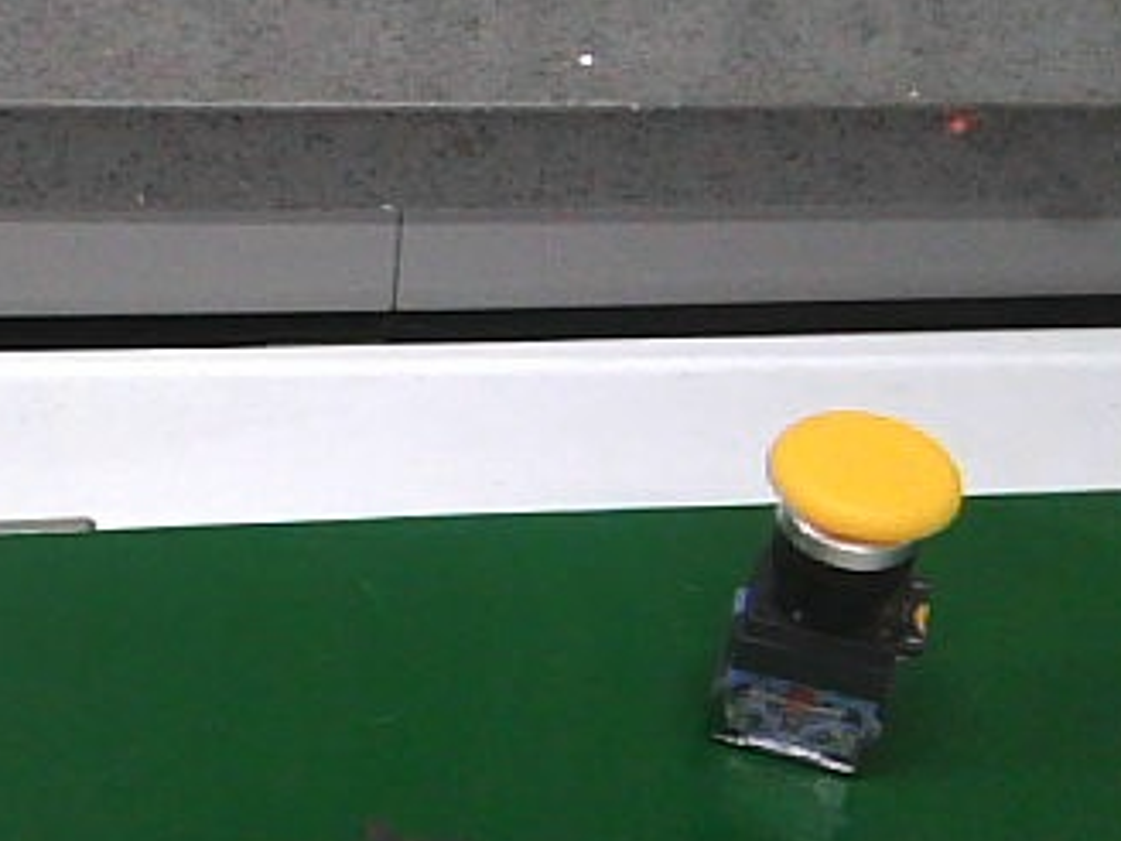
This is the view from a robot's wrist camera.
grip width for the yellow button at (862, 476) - 3.7 centimeters.
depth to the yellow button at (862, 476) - 34.0 centimeters.
